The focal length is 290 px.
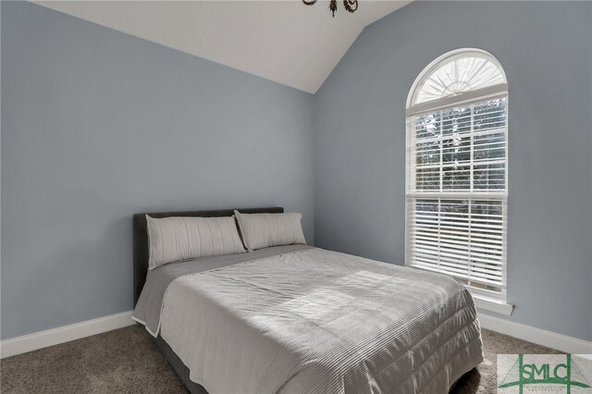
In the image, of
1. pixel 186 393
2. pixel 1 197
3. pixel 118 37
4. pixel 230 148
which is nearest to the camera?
pixel 186 393

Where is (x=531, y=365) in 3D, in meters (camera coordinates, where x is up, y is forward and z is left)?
(-1.14, 1.96, -1.59)

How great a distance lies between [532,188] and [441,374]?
169 cm

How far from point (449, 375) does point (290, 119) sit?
10.2ft

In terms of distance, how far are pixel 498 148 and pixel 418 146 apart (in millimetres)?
721

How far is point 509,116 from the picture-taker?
2.39m

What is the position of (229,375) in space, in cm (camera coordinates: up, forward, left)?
(-76, 124, 28)

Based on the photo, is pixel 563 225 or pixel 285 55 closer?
pixel 563 225

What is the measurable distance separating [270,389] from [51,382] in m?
1.65

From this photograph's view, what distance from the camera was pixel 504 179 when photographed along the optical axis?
8.05ft

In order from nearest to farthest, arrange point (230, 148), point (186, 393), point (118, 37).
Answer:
1. point (186, 393)
2. point (118, 37)
3. point (230, 148)

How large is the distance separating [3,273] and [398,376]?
2.61m

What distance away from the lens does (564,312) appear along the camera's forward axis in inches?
84.6

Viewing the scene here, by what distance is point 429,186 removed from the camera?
2959 millimetres

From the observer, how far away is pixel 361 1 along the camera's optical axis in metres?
2.99

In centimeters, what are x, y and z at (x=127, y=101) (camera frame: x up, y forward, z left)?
(84, 253, 148)

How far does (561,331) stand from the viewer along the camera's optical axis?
7.08 feet

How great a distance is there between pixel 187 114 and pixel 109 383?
2.25 meters

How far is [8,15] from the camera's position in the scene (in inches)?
80.1

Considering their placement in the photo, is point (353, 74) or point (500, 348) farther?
point (353, 74)

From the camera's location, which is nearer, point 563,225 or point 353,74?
point 563,225

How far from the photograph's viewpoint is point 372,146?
335 cm

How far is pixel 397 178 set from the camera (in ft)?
10.3
